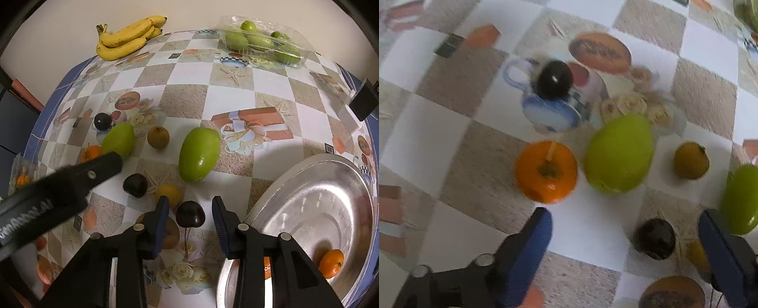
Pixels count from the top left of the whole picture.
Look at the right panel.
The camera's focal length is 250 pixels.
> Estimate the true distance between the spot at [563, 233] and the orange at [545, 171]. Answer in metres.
0.046 m
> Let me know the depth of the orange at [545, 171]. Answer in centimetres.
12.8 cm
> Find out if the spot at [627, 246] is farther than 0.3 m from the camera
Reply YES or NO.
NO
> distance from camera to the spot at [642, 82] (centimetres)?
18.1 cm
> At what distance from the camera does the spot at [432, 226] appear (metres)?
0.145 m
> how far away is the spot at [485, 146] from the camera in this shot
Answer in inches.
6.4 in
